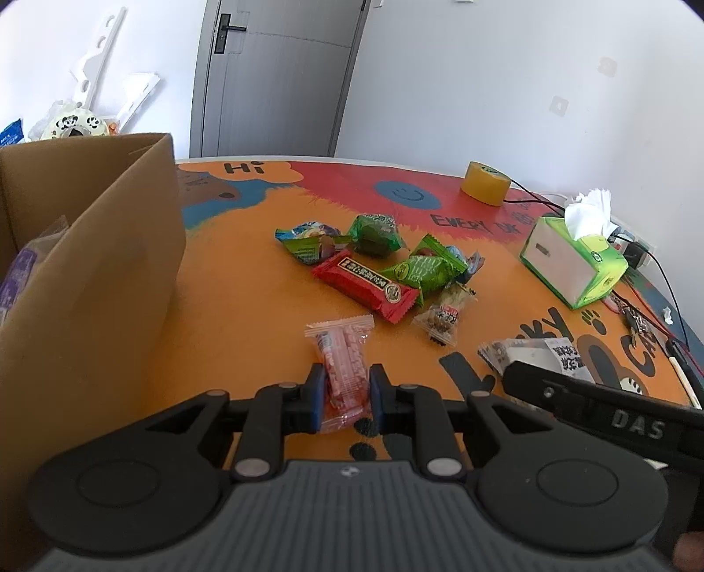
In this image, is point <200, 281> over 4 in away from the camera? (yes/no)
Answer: Yes
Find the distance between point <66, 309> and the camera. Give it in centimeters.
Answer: 6.2 cm, roughly.
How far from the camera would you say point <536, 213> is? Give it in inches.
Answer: 21.4 in, roughly.
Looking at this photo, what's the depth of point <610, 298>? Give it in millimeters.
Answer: Around 341 mm.
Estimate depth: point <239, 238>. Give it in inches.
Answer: I'd say 10.1 in.
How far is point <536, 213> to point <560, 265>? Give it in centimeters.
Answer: About 31.2 cm apart.
